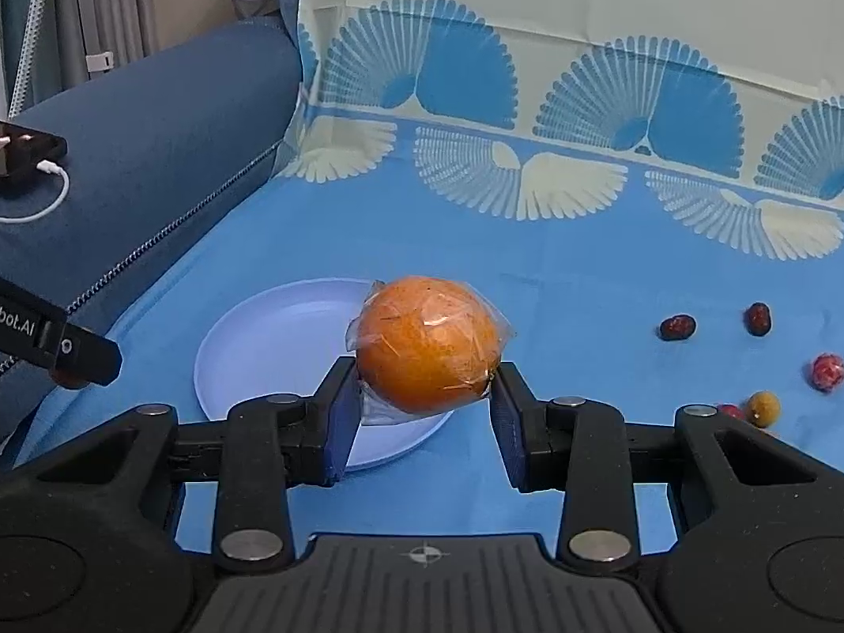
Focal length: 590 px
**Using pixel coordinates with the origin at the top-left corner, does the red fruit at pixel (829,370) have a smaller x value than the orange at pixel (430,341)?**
no

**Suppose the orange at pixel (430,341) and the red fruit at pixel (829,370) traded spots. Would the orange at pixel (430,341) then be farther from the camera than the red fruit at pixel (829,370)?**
yes

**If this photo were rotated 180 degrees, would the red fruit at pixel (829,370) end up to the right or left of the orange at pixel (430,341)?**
left

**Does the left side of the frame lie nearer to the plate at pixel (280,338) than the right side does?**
yes

